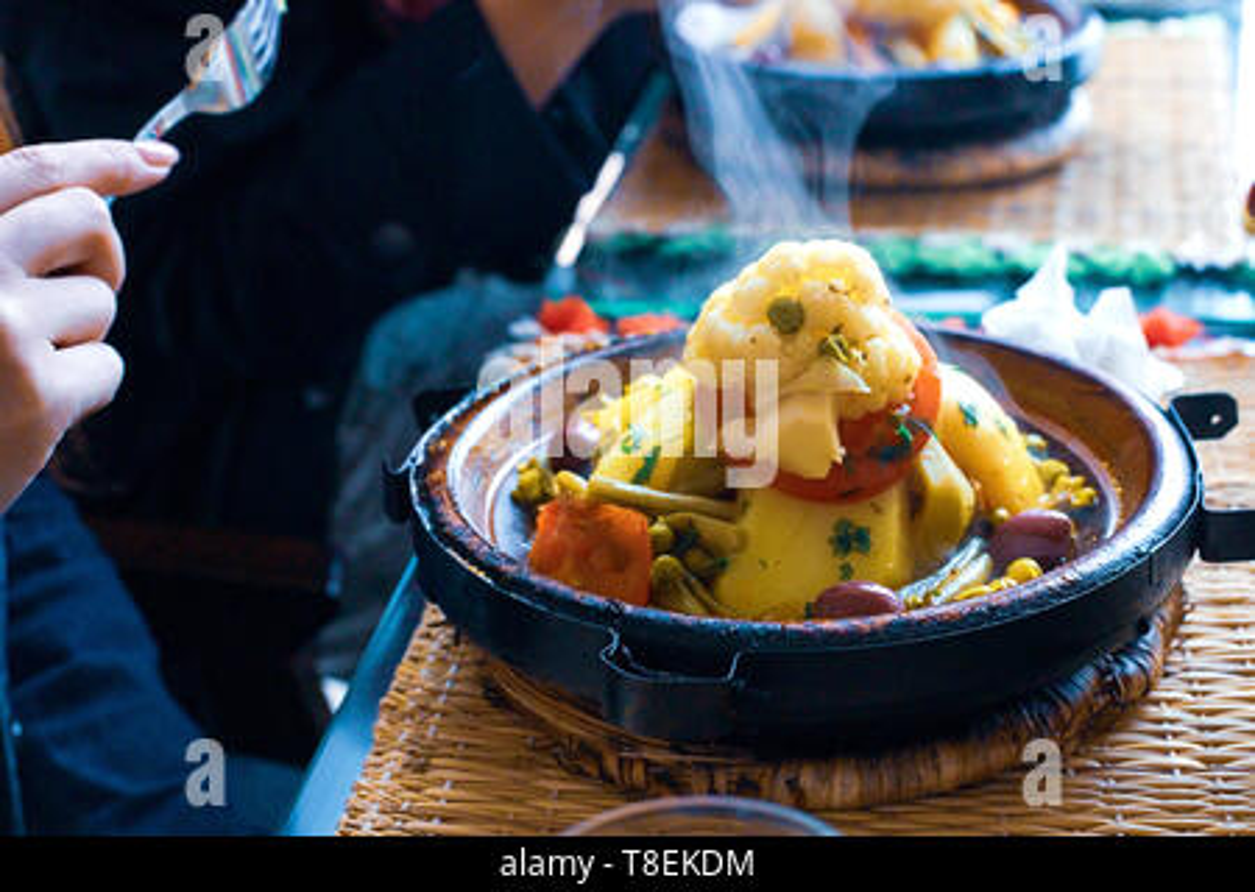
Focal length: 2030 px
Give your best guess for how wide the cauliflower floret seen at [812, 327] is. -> 6.9 centimeters or so.
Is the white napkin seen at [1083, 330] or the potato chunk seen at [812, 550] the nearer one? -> The closer one is the potato chunk.
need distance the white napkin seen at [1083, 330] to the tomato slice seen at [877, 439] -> Roughly 18.2 centimeters.
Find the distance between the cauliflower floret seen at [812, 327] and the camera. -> The cauliflower floret seen at [812, 327] sits about 64.4 centimeters away.
